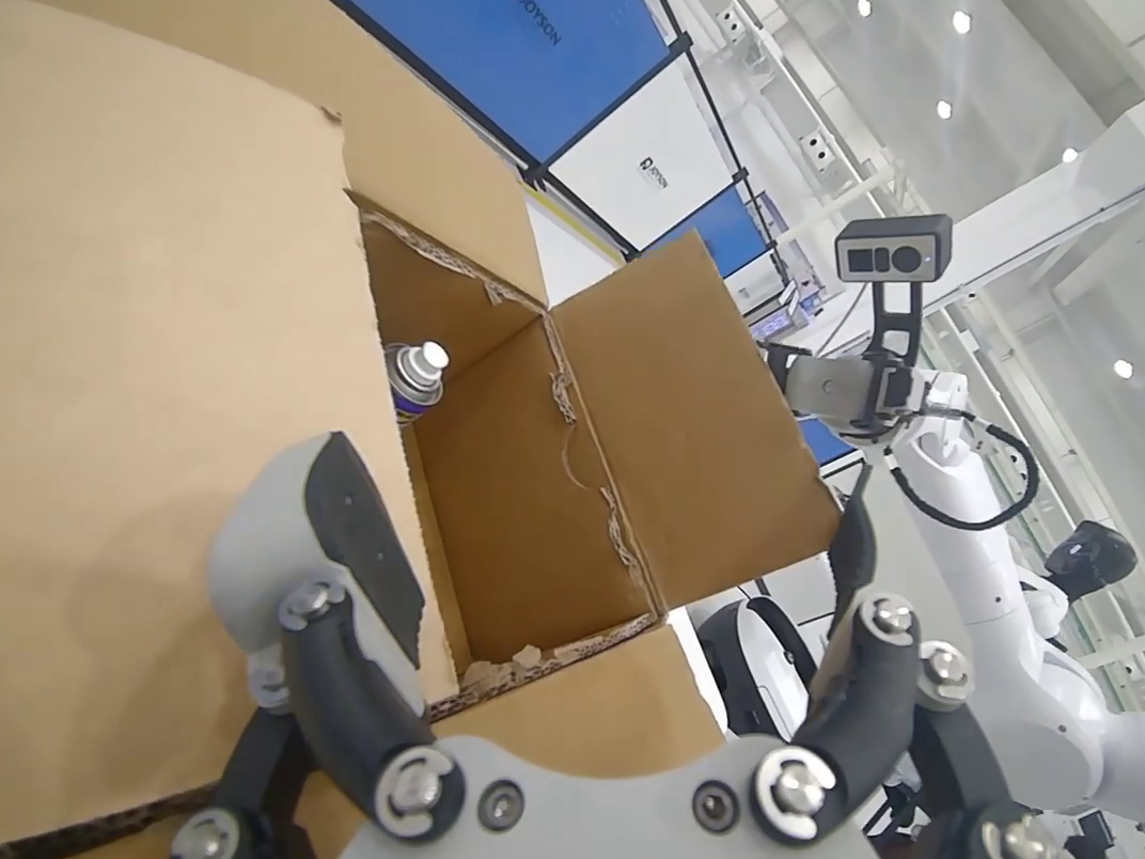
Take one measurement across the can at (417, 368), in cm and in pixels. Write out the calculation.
Real size ≈ 4.2 cm
Edges: (414, 345), (425, 411)
Size in pixels = sqrt((425 - 414)^2 + (411 - 345)^2) = 67 px
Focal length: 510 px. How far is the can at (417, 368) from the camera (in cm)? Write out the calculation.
Distance from the camera = focal length * real size / size in pixels = 510 * 4.2 / 67 = 32.0 cm
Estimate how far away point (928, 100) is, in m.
6.863
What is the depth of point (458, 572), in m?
0.380
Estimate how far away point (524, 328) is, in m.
0.391
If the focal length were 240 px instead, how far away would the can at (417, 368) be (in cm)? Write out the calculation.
Distance from the camera = focal length * real size / size in pixels = 240 * 4.2 / 67 = 15.0 cm
